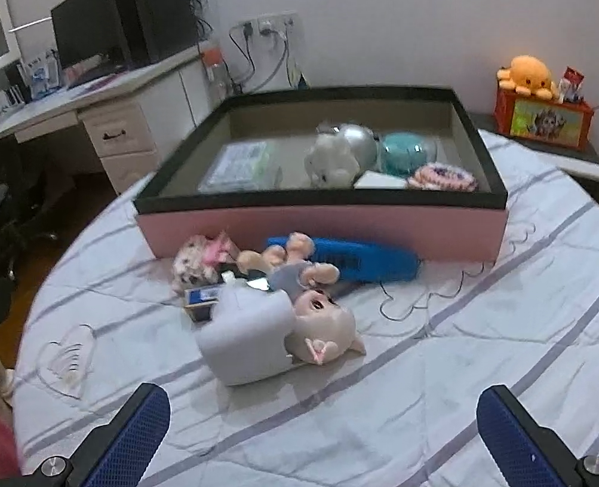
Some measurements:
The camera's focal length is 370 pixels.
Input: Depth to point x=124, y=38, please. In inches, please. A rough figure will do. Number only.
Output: 42
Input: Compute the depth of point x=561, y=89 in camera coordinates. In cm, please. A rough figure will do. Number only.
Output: 97
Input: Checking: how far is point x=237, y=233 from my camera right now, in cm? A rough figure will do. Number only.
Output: 27
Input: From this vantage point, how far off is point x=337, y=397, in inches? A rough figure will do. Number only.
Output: 7
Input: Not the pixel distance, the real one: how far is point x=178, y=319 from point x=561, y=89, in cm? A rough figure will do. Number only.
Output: 137
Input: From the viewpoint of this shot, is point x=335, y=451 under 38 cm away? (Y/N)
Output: Y
